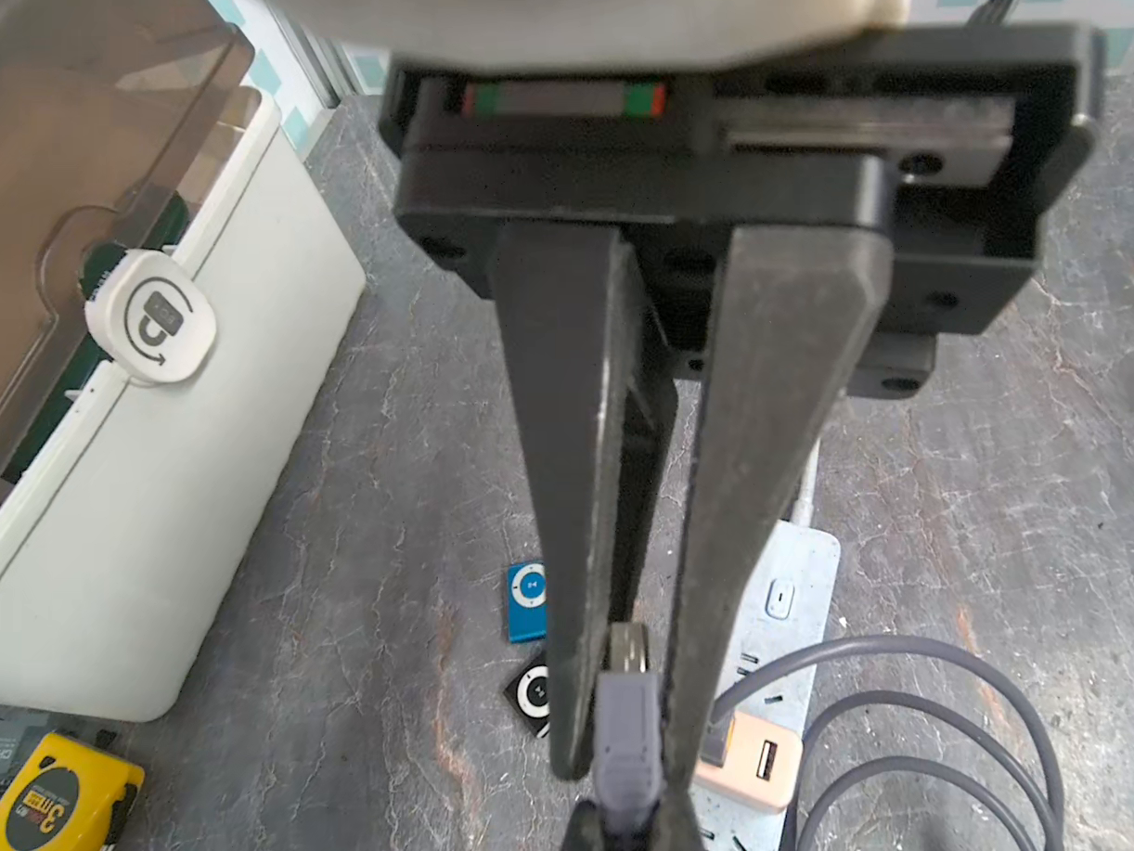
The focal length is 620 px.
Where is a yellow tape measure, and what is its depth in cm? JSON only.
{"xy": [69, 799], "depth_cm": 30.3}
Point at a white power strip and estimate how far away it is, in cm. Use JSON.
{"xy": [786, 602], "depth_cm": 29.2}
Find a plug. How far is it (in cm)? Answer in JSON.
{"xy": [755, 772], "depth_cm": 22.2}
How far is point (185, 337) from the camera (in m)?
0.296
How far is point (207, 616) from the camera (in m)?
0.351
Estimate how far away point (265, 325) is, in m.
0.367
